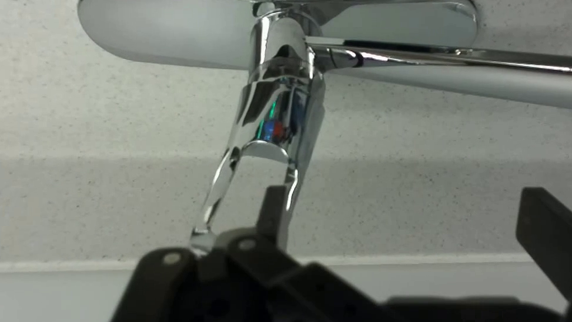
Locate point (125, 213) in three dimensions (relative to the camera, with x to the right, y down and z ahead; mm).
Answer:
(-126, 41, 354)

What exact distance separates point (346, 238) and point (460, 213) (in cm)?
10.2

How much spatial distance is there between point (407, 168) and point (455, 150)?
4.7 cm

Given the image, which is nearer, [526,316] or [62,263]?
[526,316]

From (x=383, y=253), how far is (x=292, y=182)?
16.4 centimetres

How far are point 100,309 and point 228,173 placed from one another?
18.2cm

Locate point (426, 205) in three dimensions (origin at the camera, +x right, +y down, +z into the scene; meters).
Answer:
(0.120, 0.038, 0.362)

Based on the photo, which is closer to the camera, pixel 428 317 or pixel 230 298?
pixel 428 317

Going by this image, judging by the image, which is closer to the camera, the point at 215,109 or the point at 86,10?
the point at 86,10

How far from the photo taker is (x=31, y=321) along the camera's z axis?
1.007ft

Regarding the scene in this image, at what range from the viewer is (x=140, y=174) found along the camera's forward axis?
0.377 meters

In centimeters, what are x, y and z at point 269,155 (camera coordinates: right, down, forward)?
(-0.8, -0.3, 20.5)

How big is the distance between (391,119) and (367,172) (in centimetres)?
5.6

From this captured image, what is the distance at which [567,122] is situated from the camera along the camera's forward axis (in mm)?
358

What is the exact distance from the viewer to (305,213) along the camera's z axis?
1.166 ft

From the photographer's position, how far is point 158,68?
0.314 metres

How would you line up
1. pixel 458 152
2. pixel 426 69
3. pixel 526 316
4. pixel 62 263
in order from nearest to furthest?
pixel 526 316, pixel 426 69, pixel 62 263, pixel 458 152

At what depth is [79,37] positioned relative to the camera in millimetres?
295

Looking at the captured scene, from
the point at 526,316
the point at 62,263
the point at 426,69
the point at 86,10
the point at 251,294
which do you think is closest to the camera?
the point at 526,316

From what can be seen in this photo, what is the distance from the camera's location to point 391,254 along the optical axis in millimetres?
334

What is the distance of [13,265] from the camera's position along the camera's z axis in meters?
0.326

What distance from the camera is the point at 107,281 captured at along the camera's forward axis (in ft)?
1.065

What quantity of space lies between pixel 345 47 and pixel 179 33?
0.113 metres
